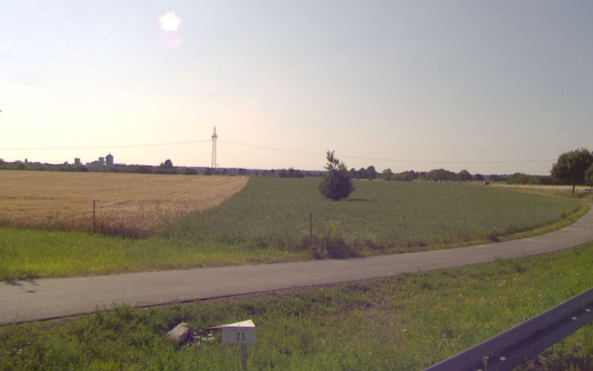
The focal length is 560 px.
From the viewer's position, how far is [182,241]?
58.5 ft

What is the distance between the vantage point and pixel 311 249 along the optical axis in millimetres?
16408

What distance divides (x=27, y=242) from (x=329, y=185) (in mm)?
61097

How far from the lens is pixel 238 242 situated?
17.7m

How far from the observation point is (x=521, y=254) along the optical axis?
19.7 m

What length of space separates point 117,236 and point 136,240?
26.1 inches

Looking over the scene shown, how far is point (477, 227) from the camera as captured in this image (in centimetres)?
2860

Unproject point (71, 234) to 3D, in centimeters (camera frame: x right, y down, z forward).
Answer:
(-736, 154, 1810)

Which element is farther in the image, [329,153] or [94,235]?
[329,153]

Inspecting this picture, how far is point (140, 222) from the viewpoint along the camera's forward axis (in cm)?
1983

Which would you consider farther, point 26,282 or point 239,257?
point 239,257

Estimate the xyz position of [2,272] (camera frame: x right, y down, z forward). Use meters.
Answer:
(-5.49, 1.55, 10.28)

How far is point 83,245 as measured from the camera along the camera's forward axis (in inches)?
612

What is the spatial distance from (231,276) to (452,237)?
1566cm

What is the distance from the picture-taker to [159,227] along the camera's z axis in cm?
1943

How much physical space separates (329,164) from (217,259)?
63.5 metres

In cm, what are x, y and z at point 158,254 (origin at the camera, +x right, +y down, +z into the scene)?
(-344, 166, 1389)

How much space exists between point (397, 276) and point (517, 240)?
16946mm

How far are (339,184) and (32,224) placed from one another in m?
56.7

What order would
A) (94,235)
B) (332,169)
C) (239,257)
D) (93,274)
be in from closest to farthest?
(93,274) → (239,257) → (94,235) → (332,169)

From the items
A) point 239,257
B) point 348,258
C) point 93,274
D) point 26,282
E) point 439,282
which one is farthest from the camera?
point 348,258

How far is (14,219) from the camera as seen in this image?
21.2 meters

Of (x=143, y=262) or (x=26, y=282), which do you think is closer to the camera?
(x=26, y=282)
